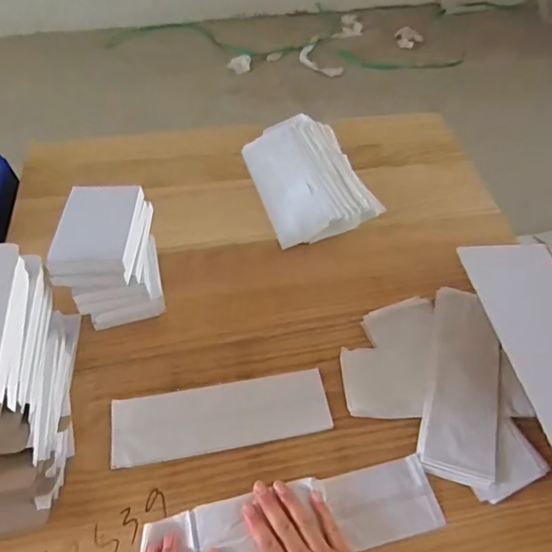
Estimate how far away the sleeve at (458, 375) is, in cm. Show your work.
Opposite edges: (466, 292), (456, 481)
Real size ≈ 23.4 cm
Size in pixels = √((466 - 456)² + (481 - 292)²) = 189 px
Focal length ≈ 490 px
Distance = focal length · real size / size in pixels = 490 · 23.4 / 189 = 60.7 cm
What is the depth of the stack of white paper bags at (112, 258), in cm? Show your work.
Opposite edges: (108, 186), (107, 329)
Real size ≈ 18.1 cm
Size in pixels = √((108 - 107)² + (329 - 186)²) = 143 px
Distance = focal length · real size / size in pixels = 490 · 18.1 / 143 = 62.0 cm
